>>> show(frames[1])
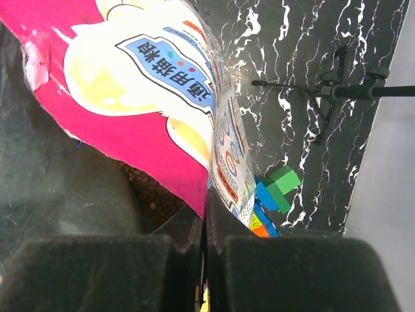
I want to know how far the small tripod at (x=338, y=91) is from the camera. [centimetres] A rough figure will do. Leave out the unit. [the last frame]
34

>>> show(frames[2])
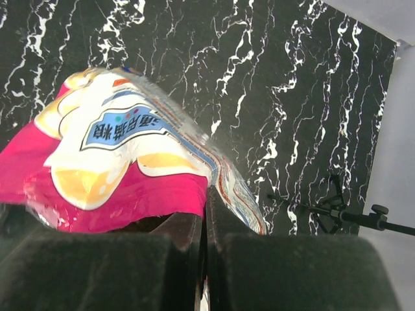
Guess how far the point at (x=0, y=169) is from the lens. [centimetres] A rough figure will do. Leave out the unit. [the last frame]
14

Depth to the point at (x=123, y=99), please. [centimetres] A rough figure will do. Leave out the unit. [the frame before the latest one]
12

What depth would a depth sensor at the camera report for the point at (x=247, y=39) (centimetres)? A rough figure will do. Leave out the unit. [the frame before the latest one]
41

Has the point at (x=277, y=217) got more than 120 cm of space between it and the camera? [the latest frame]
No.

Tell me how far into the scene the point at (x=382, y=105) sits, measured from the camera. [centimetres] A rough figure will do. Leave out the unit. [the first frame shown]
46

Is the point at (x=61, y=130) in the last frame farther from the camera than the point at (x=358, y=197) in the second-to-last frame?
No.

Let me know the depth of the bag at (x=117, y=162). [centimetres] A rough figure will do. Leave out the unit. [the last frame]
14

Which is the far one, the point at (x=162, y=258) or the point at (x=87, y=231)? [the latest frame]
point at (x=87, y=231)

